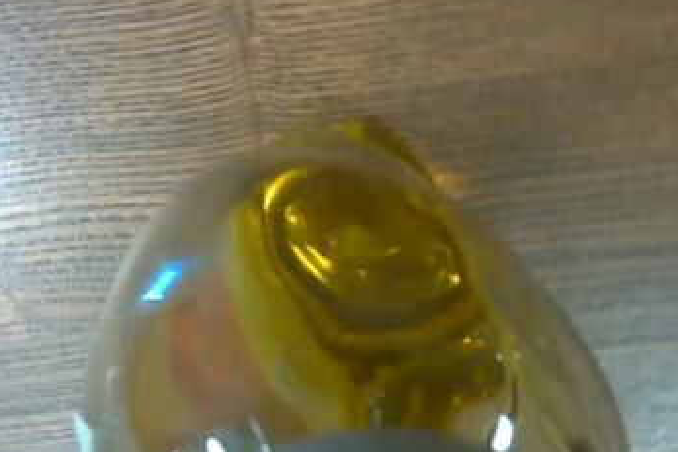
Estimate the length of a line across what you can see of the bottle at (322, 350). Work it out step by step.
Actual size: about 14.3 cm
Opposite edges: (90, 358), (582, 343)
Apparent size = sqrt((582 - 90)^2 + (358 - 343)^2) = 492 px
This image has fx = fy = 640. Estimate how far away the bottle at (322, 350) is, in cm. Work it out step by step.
Distance from the camera = focal length * actual size / apparent size = 640 * 14.3 / 492 = 18.6 cm
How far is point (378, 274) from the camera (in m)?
0.18
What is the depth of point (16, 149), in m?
0.17
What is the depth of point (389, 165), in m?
0.17
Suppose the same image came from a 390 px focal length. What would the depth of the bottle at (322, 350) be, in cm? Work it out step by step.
Distance from the camera = focal length * actual size / apparent size = 390 * 14.3 / 492 = 11.3 cm
